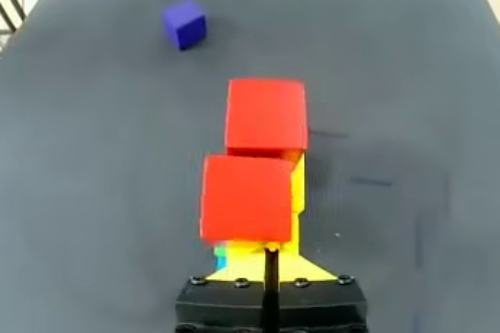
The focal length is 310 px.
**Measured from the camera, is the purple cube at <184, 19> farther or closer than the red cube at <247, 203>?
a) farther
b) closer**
a

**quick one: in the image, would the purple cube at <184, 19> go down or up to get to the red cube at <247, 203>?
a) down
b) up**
a

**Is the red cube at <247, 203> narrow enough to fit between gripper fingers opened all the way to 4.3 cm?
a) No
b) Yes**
b

